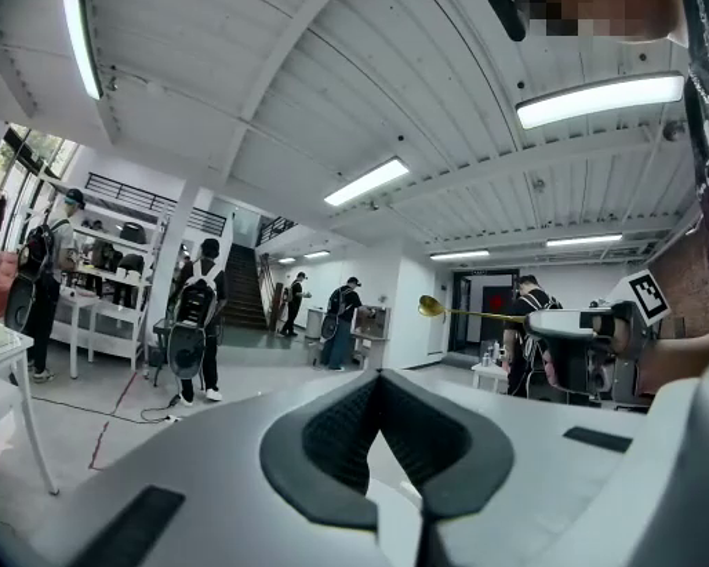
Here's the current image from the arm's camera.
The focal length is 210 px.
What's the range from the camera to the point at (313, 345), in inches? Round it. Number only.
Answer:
162
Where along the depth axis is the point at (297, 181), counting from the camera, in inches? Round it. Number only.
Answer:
115
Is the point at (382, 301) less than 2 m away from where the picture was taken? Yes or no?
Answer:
no
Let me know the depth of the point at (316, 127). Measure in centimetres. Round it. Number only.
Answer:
182
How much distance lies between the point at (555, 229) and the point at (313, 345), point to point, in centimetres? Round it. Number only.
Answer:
498
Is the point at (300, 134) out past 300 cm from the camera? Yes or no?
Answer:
no
